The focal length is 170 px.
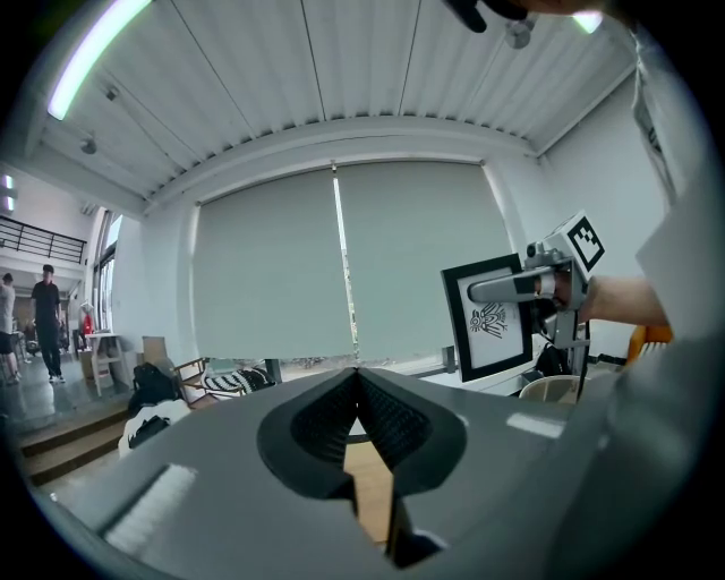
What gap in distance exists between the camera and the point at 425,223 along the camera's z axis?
1.49 m

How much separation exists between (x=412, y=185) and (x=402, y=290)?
3.494 feet

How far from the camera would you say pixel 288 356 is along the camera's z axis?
1427mm

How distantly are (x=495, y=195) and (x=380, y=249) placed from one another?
1547mm

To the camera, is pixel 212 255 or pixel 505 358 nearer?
pixel 505 358

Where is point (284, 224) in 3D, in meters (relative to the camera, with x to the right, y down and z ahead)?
(-0.710, -0.596, 1.527)

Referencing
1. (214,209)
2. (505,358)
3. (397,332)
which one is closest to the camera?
(505,358)

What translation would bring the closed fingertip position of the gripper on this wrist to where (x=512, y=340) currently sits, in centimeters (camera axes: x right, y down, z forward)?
(20.2, 2.1, 7.1)

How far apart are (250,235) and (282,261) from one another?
1.594ft

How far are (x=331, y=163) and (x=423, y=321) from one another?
1.78m

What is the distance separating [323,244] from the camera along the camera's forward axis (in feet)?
4.92

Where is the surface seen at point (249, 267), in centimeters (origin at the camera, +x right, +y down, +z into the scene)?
(-106.2, -18.0, 150.6)

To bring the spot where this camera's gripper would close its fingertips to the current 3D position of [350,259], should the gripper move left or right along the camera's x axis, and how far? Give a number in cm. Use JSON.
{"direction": "left", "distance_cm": 7.6}

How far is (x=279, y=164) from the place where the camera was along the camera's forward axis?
1.43 meters

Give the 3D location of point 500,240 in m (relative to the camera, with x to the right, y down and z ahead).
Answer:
(1.480, -0.477, 1.453)

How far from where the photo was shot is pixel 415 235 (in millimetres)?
1479

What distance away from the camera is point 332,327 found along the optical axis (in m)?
1.44

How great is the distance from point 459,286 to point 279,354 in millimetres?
1627

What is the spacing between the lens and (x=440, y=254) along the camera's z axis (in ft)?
4.79

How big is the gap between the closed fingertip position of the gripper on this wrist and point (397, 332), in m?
1.39

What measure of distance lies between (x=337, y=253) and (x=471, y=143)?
2.00 metres

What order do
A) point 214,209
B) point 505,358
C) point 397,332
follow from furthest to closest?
point 214,209 → point 397,332 → point 505,358

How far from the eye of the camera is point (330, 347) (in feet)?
4.68

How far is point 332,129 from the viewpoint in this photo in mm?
1284

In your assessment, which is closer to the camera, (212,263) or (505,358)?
(505,358)

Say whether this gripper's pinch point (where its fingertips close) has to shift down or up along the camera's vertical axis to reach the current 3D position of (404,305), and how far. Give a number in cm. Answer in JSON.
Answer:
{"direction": "down", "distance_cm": 11.0}
